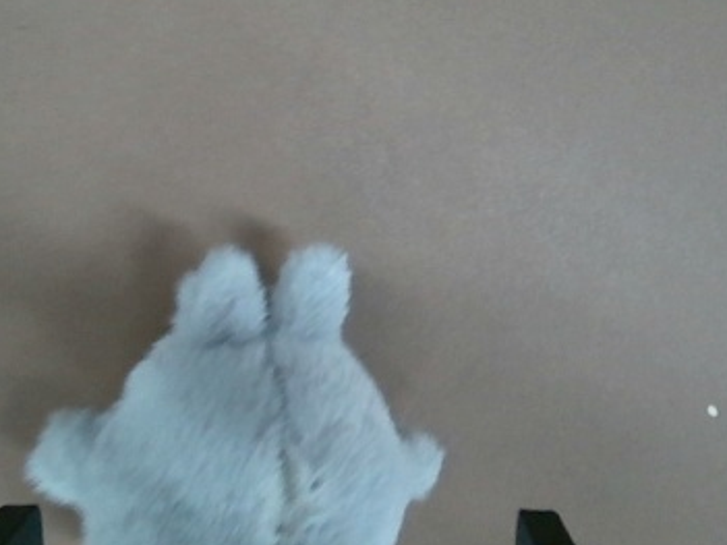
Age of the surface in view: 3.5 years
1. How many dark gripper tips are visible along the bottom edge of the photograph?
Two gripper tips
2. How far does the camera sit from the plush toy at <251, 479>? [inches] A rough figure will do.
8 inches
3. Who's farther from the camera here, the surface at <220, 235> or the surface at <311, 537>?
the surface at <220, 235>
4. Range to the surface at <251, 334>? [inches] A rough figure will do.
8 inches
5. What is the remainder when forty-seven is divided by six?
The remainder is five.
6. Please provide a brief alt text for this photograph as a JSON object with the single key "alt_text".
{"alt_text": "A pale grey plush toy on a plain brown surface, with dark gripper tips at the lower edge"}
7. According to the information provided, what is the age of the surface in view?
3.5 years
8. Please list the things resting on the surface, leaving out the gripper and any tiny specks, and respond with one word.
Plush
